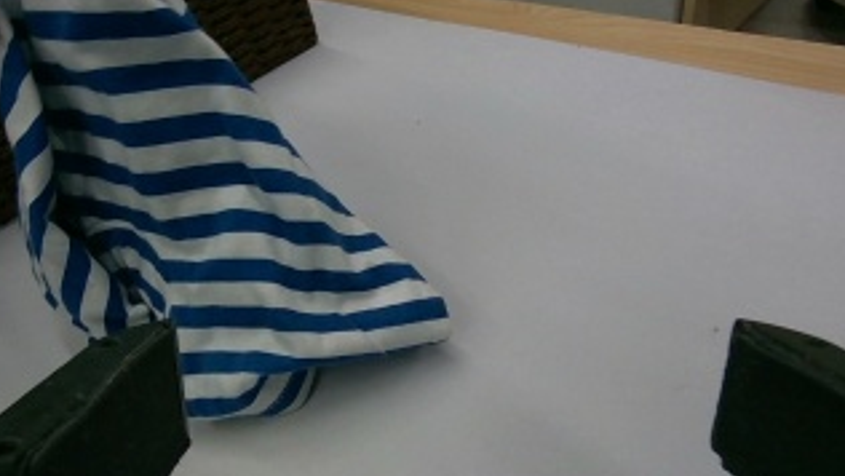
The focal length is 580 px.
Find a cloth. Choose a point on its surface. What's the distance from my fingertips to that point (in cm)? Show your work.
Where the fingertips would meet: at (440, 335), depth ~ 11.2 cm
Cloth: at (215, 233), depth ~ 23.4 cm
Ahead = object depth - fingertip depth = 23.4 - 11.2 = 12.2 cm
Right of the fingertips ~ -8.1 cm
Down from the fingertips ~ -3.4 cm
Distance = sqrt(ahead**2 + right**2 + down**2) = sqrt(12.2**2 + (-8.1)**2 + (-3.4)**2) = 15.0 cm
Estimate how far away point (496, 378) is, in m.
0.238
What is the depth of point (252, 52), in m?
0.464
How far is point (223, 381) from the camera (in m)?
0.233
